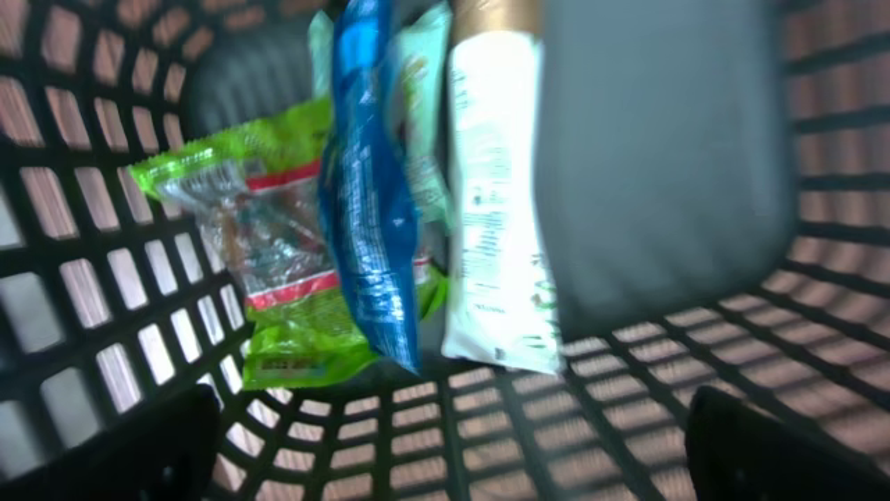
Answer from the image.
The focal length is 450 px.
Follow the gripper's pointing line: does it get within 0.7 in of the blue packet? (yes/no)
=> No
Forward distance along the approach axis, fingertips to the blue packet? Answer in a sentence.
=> The forward offset of the blue packet from the gripper's fingertips along the gripper's pointing direction is 4.6 in.
